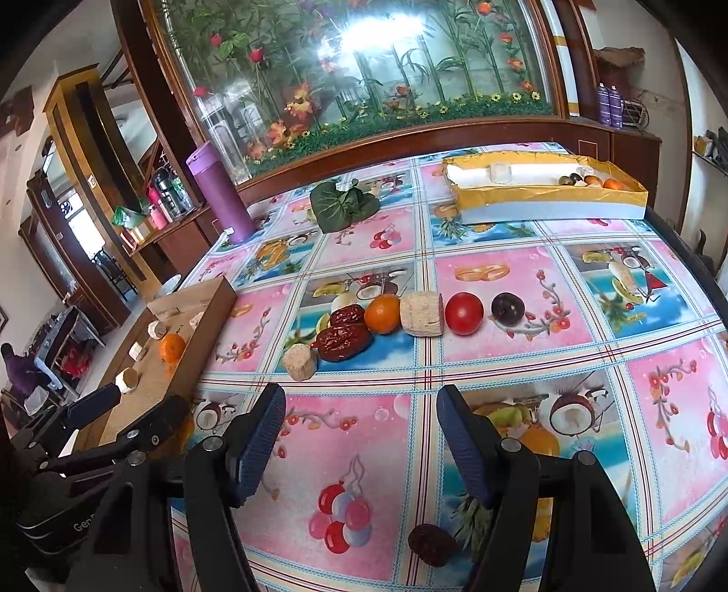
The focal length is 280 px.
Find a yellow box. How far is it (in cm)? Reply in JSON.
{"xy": [546, 201], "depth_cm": 24.9}
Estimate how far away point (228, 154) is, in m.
1.239
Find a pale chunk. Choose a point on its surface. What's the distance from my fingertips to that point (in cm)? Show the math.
Where the fingertips would meet: pixel (362, 391), depth ≈ 12.9 cm
Pale chunk: pixel (422, 314), depth ≈ 19.8 cm
Ahead = object depth − fingertip depth = 19.8 − 12.9 = 6.9 cm
Right of the fingertips ≈ 4.4 cm
Down from the fingertips ≈ -3.6 cm
Distance = √(ahead² + right² + down²) = √(6.9² + 4.4² + (-3.6)²) = 8.9 cm
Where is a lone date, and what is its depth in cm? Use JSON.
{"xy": [430, 544], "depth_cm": 10.7}
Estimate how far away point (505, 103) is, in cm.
88.1
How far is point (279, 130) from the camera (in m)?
1.109
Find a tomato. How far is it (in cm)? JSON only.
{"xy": [464, 313], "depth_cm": 19.0}
